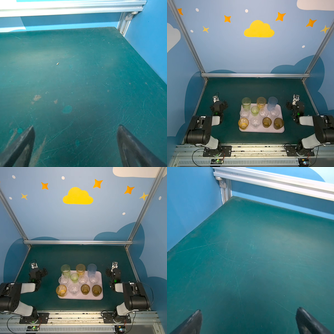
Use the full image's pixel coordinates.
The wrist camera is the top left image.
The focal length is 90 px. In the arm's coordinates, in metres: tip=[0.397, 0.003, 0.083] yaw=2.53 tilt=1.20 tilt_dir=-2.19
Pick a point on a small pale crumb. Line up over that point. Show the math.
Small pale crumb: pixel (57, 63)
Going straight down, the gripper lands at: (72, 146)
Error right in the image ≈ -0.043 m
Error up in the image ≈ 0.178 m
Image right, in the arm's axes = (cos(yaw), sin(yaw)) = (cos(2.53), sin(2.53)) = (-0.819, 0.574)
Image up, in the arm's axes = (-sin(yaw), cos(yaw)) = (-0.574, -0.819)
Move = error right · image right + error up · image up = -0.043 · (-0.819, 0.574) + 0.178 · (-0.574, -0.819) = (-0.067, -0.170) m
Goal = tip + move = (0.397, 0.003) + (-0.067, -0.170) = (0.330, -0.167) m
Length of the move = √((-0.067)² + (-0.170)²) = 0.183 m
Lined up before the move (within 0.02 m)? 0.183 ≥ 0.02, so no
